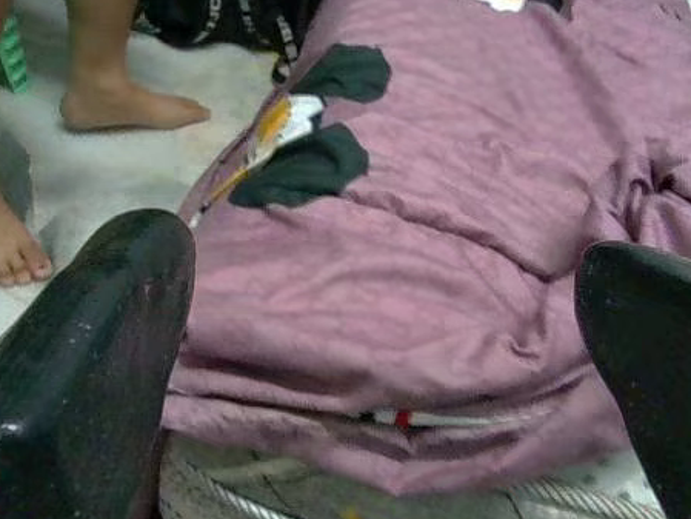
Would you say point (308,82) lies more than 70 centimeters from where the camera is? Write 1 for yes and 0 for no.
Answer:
0
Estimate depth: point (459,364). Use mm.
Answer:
Maybe 285 millimeters.
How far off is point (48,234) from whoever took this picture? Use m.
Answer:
0.890 meters from the camera.
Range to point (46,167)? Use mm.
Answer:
964 millimeters, roughly.
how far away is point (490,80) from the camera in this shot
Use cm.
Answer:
Estimated at 55.0 centimeters.
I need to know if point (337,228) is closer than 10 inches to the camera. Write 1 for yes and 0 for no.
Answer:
0
